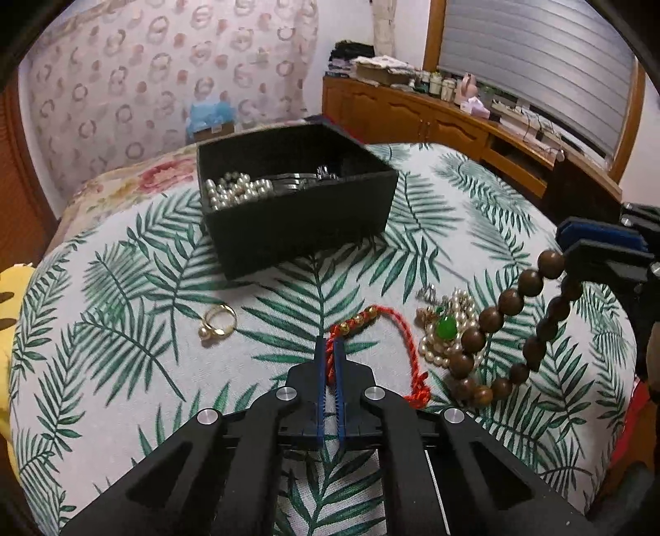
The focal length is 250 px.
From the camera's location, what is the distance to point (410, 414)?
0.068 metres

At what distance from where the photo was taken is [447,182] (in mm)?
278

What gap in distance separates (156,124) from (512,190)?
2.076 meters

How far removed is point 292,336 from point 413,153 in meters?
0.319

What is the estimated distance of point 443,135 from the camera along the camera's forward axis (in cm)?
112.0

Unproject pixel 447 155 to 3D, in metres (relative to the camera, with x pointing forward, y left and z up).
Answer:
(0.348, -0.193, 0.206)

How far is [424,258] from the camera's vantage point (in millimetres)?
187

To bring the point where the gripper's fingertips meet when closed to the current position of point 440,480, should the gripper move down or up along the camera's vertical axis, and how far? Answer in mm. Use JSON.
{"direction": "down", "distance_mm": 25}

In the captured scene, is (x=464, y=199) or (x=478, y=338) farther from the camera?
(x=464, y=199)

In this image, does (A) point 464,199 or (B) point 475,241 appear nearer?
(B) point 475,241

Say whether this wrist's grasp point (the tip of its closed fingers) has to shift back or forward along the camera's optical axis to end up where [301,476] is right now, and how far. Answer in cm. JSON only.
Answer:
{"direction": "back", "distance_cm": 3.8}

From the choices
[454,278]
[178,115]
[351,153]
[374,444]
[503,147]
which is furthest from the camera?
[178,115]

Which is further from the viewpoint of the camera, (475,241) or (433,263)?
(475,241)

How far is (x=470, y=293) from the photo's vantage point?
168 millimetres

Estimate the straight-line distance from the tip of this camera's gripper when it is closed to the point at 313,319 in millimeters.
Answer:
23

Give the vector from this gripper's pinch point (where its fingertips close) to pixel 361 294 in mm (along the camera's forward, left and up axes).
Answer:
(31, -20, 26)

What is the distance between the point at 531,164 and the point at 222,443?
1439 mm

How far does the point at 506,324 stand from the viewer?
0.498ft

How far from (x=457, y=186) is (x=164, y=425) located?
36.1 centimetres

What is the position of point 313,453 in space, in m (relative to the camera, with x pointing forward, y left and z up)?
(0.100, 0.008, -0.082)

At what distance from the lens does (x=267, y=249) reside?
0.514 ft

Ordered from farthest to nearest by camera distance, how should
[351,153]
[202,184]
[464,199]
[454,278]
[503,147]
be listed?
[503,147]
[464,199]
[351,153]
[454,278]
[202,184]

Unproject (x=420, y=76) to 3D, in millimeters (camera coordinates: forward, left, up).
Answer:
(1262, -636, 1426)

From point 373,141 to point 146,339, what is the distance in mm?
1832

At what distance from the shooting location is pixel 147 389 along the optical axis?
0.356 feet

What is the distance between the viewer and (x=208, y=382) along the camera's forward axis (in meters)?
0.118

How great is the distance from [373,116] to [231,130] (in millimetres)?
999
